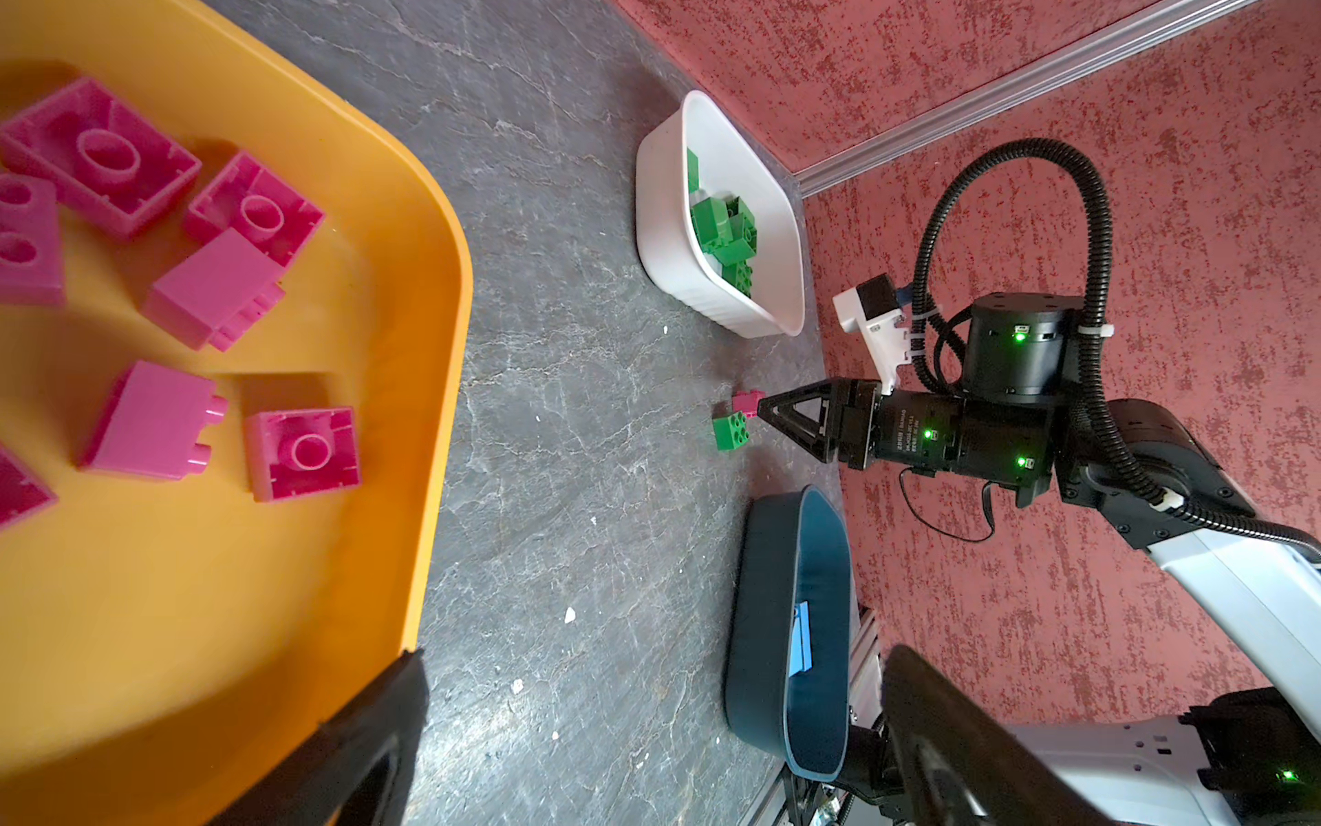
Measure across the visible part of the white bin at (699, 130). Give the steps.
True size: about 25.1 cm
Edge pixels: (643, 140), (797, 334)
Size in pixels = sqrt((797 - 643)^2 + (334 - 140)^2) = 248 px
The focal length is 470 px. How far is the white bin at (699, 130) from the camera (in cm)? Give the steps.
Distance from the camera = focal length * true size / size in pixels = 470 * 25.1 / 248 = 47.6 cm
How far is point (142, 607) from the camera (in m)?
0.158
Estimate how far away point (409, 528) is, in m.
0.177
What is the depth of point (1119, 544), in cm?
63.0
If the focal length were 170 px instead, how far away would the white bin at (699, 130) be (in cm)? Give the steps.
Distance from the camera = focal length * true size / size in pixels = 170 * 25.1 / 248 = 17.2 cm
